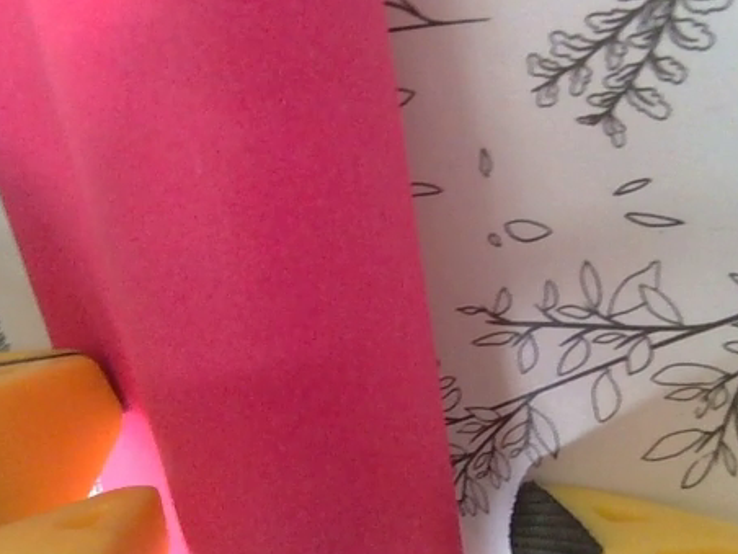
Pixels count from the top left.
From the lens, the paper at column 224, row 203 is about 7 cm away.
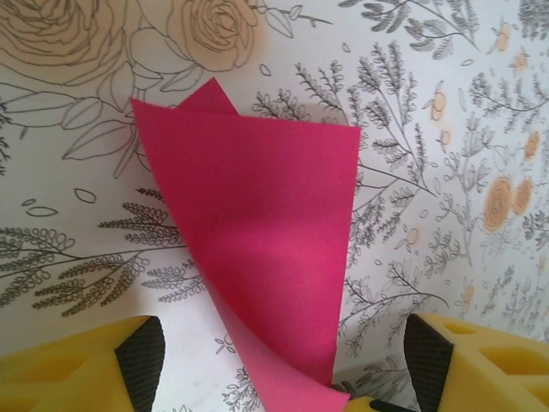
From the lens, the pink paper at column 274, row 233 is about 12 cm away.
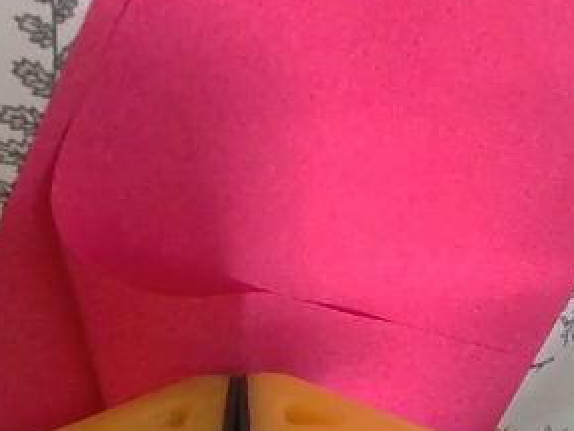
From the lens, the paper at column 434, row 37 is about 9 cm away.
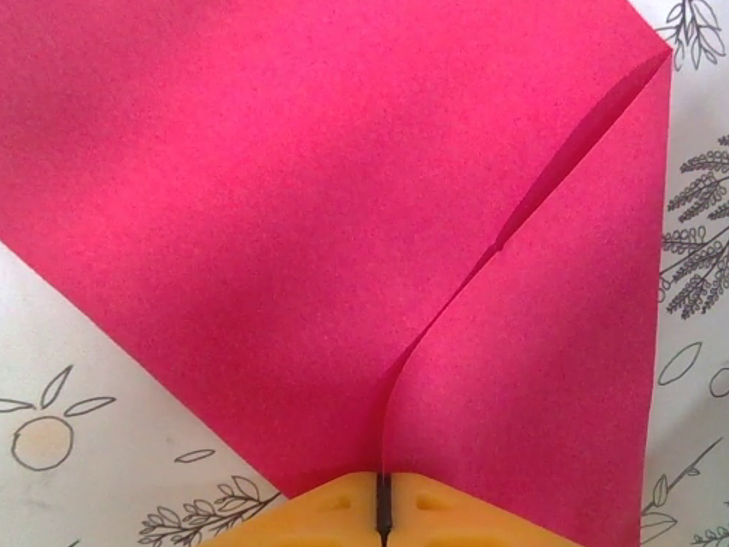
From the lens, the flowered tablecloth at column 19, row 365 is about 8 cm away.
